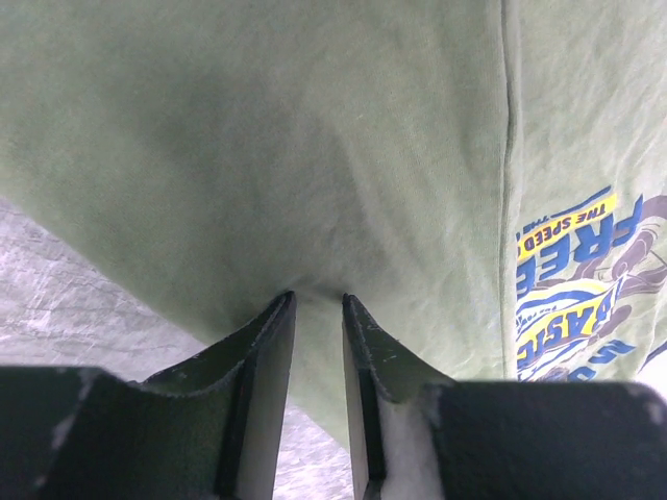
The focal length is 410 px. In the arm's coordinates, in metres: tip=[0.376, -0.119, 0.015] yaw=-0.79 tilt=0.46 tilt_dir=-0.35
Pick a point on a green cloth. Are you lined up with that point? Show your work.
Green cloth: at (448, 161)
Going straight down, the gripper lands at: (309, 289)
Gap right in the picture ~ 0.055 m
Gap up in the picture ~ 0.041 m
Picture right, in the arm's axes = (cos(yaw), sin(yaw)) = (cos(-0.79), sin(-0.79)) = (0.704, -0.710)
Picture up, in the arm's axes = (-sin(yaw), cos(yaw)) = (0.710, 0.704)
Move = gap right * picture right + gap up * picture up = 0.055 * (0.704, -0.710) + 0.041 * (0.710, 0.704) = (0.068, -0.010) m
Target = tip + move = (0.376, -0.119) + (0.068, -0.010) = (0.444, -0.129) m
Length of the move = sqrt(0.068**2 + (-0.010)**2) = 0.069 m
Lined up (within 0.02 m)? 0.069 >= 0.02, so no
